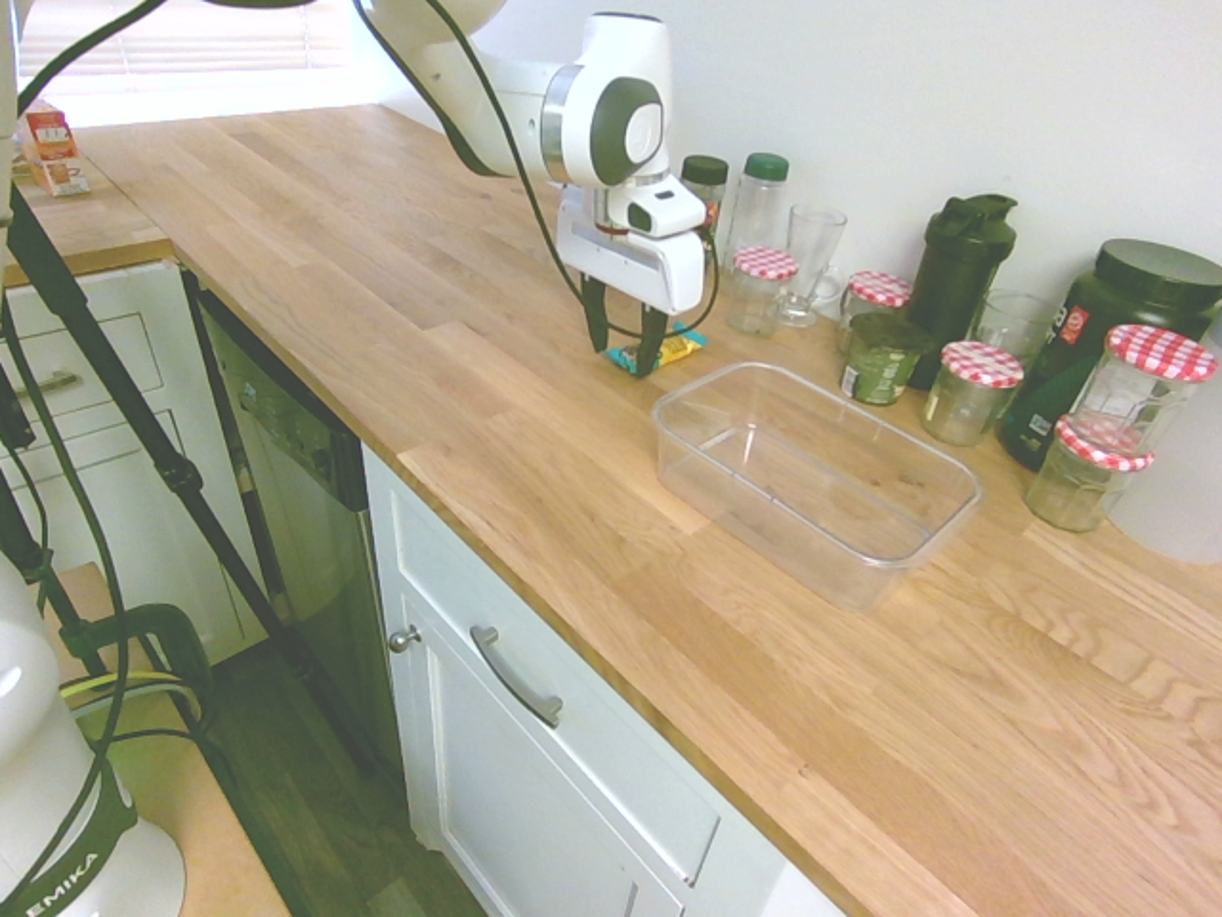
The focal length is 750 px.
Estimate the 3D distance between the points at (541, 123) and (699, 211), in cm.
17.9
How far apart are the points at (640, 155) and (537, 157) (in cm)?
8.7
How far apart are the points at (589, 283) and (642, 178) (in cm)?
16.1
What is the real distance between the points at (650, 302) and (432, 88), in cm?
29.0
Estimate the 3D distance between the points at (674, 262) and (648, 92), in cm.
15.0
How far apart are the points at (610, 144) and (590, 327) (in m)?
0.289
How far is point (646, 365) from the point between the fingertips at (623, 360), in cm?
5.4
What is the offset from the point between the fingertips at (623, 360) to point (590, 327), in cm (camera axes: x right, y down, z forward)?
-3.7, -3.9, 0.8
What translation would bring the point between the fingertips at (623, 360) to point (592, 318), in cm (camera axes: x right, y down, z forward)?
-3.5, -4.8, -0.3
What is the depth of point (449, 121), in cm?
62.9
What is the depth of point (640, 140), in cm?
62.9
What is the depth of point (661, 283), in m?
0.736
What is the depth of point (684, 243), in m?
0.713
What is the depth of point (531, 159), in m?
0.633
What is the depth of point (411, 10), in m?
0.431
